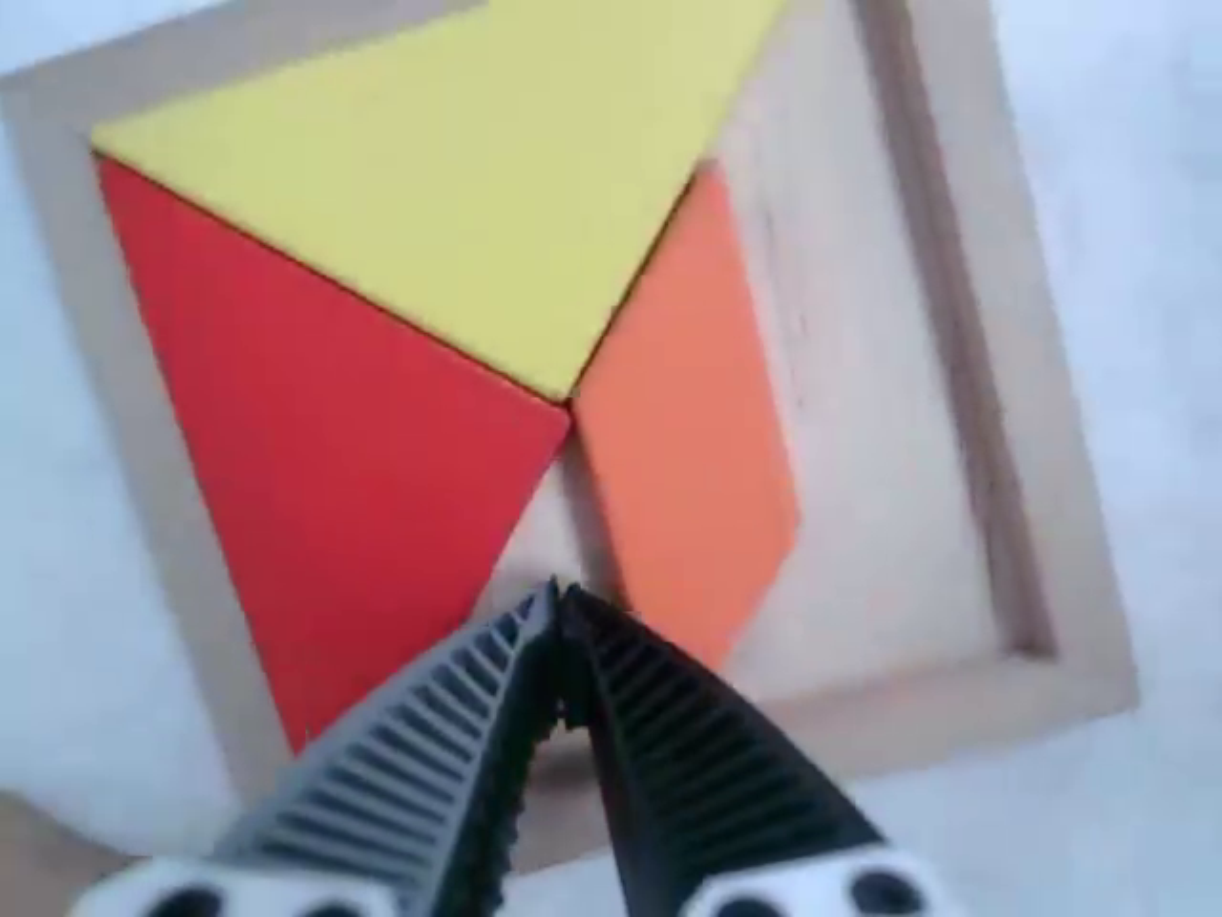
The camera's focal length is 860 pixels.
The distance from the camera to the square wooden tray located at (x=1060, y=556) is 116 mm.
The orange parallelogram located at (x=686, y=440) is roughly 26 mm across.
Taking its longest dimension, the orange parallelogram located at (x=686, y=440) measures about 52 mm.
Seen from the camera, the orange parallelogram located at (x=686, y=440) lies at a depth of 114 mm.
